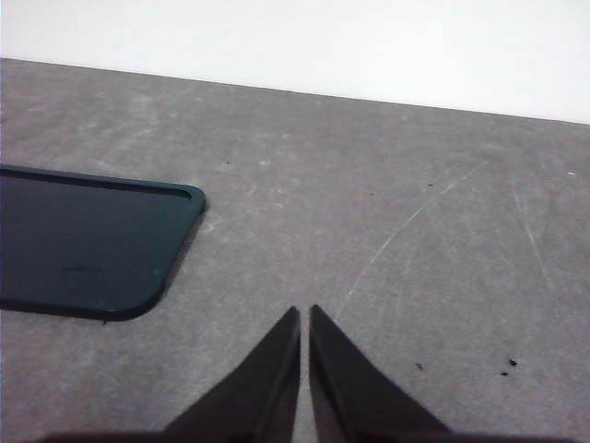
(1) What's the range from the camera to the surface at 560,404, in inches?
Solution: 9.5in.
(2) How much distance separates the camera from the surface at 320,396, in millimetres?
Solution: 98mm.
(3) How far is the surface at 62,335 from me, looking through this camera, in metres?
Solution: 0.248m.
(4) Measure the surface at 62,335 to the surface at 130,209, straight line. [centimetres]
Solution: 13.4cm.
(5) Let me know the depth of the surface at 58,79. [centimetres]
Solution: 62.8cm.
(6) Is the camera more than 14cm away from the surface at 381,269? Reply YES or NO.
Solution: YES.
